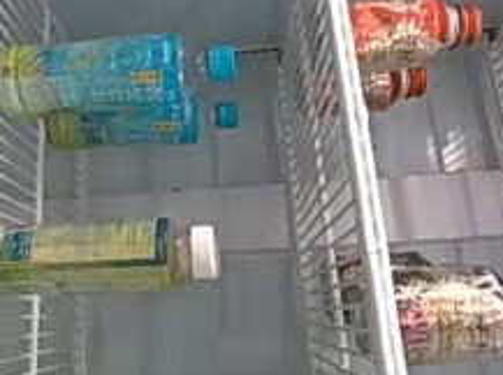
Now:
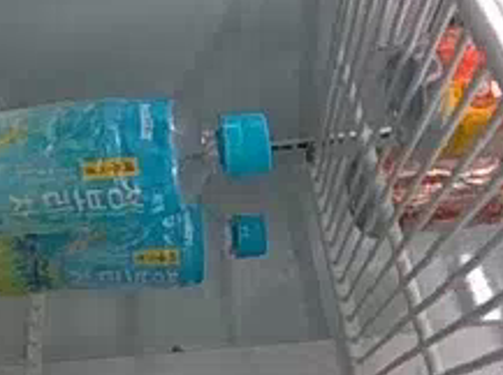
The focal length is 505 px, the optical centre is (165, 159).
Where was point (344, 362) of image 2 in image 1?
[288, 198]
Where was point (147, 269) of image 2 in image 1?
[160, 133]
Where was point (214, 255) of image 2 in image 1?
[206, 125]
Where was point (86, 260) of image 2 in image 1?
[125, 127]
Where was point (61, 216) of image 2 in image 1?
[118, 102]
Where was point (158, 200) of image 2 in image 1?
[171, 94]
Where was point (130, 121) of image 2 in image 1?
[158, 51]
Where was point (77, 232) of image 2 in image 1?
[120, 111]
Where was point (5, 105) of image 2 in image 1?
[60, 18]
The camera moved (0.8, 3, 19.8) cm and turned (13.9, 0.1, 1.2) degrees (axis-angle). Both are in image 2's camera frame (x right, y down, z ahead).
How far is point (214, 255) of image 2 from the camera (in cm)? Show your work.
In image 1: (206, 125)
Lens distortion: small
Without the rotation = (206, 125) rotated by (-13.9, -0.1, -1.2) degrees = (206, 248)
Disparity in x = 206 - 214 = -8 px, too small to triangulate
Depth ≈ 51.5 cm
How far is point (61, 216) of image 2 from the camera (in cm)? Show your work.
In image 1: (118, 102)
Lens distortion: small
Without the rotation = (118, 102) rotated by (-13.9, -0.1, -1.2) degrees = (117, 226)
Disparity in x = 117 - 61 = 56 px
Pixels from centre = 117 - 165 = -48 px
Depth = (focal length × move right - pixels from centre × move ahead) / disparity = (505 × 0.8 - (-48) × 19.8) / 56 = (404 - (-950.4)) / 56 = 1354.4 / 56 = 24.2 cm
